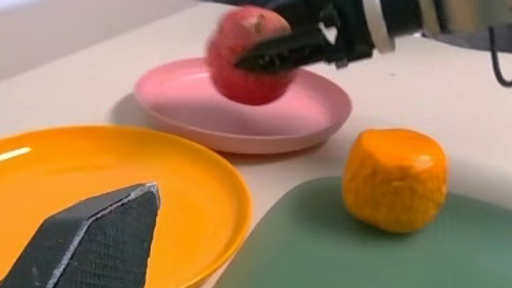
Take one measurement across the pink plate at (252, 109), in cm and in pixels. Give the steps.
True size ≈ 17.9 cm
Opposite edges: (136, 96), (344, 120)
Size in pixels = √((344 − 136)² + (120 − 96)²) = 209 px
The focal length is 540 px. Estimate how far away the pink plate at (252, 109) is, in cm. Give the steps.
Distance = focal length × true size / size in pixels = 540 × 17.9 / 209 = 46.2 cm
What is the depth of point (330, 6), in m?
0.37
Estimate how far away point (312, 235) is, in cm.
33.2
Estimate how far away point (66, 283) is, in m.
0.07
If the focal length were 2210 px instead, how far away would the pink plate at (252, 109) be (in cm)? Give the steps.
Distance = focal length × true size / size in pixels = 2210 × 17.9 / 209 = 189.3 cm
